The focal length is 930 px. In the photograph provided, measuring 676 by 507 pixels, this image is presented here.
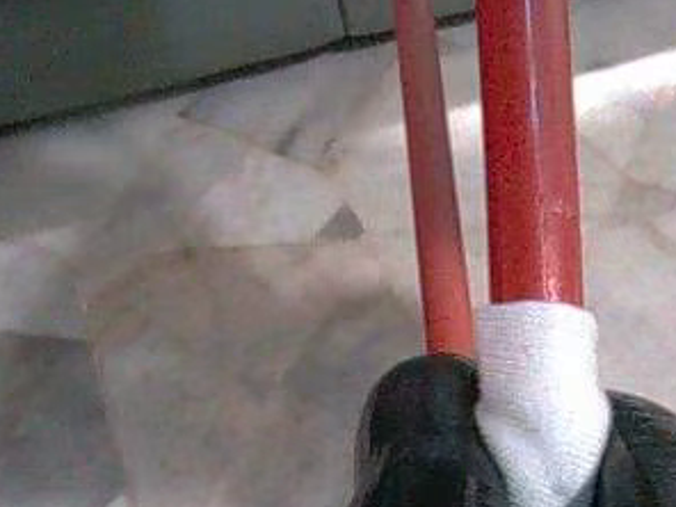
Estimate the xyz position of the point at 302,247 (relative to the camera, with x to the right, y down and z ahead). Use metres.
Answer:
(-0.037, -0.004, 1.011)

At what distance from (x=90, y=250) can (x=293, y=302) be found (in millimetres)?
249

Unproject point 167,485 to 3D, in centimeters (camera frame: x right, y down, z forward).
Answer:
(-15.7, 21.6, 86.1)

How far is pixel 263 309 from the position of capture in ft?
3.18

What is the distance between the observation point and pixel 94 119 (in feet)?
3.93

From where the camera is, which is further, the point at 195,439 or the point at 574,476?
the point at 195,439

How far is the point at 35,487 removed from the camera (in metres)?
0.89

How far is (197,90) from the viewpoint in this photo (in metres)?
1.20

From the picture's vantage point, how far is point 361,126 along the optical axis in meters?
1.11

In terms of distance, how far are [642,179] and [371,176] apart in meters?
0.30

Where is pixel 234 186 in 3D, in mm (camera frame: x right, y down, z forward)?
(-116, -74, 1087)

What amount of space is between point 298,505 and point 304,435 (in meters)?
0.07

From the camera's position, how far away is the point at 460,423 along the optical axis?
79mm

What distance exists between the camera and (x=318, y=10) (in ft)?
3.66

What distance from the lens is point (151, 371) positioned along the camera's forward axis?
945mm

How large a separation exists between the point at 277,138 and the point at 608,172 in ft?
1.27

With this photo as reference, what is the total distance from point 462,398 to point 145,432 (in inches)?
33.73

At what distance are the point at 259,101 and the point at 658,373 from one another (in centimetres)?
59.5

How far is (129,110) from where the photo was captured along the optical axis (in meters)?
1.20
